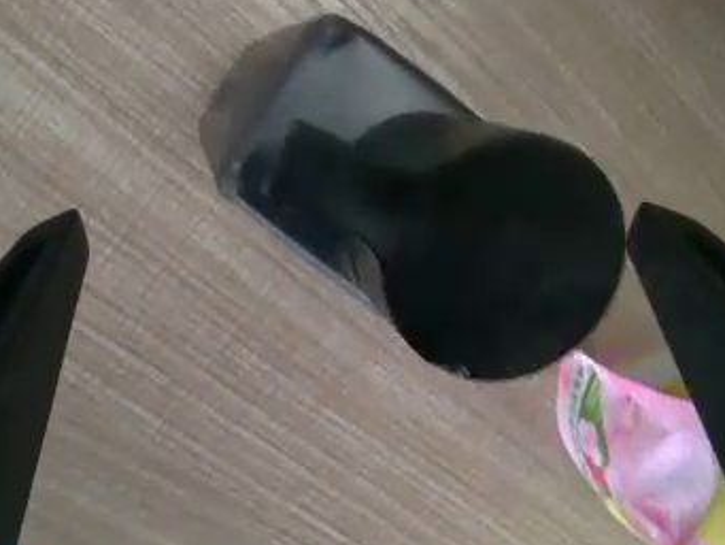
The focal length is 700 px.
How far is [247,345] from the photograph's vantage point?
0.225 m

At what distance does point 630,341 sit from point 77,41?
21.2cm

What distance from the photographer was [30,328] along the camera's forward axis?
94 millimetres

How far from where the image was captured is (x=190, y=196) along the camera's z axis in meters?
0.206

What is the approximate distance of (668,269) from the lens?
4.69 inches

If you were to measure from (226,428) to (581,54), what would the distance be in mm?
167

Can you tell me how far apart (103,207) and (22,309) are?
112mm

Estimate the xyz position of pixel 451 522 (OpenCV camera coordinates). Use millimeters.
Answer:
(33, 95, 269)

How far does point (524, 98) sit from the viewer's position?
0.741 ft

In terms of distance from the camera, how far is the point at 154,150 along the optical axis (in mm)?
199

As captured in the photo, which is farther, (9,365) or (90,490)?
(90,490)

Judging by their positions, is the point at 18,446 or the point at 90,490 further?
the point at 90,490

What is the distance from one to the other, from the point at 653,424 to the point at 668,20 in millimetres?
127

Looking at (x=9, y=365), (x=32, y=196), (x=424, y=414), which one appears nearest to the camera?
(x=9, y=365)

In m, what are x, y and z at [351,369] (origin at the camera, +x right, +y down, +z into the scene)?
(-0.004, 0.033, 0.239)

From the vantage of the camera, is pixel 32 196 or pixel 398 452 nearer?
pixel 32 196

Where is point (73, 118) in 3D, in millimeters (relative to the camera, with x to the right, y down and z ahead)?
(-82, -44, 191)

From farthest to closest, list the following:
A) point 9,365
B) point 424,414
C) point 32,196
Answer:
point 424,414 → point 32,196 → point 9,365

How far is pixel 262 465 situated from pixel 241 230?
8.3 cm

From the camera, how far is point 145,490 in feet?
0.754

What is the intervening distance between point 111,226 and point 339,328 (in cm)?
8.0

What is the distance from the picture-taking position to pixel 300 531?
0.825 feet

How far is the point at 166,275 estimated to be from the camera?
21.1 centimetres
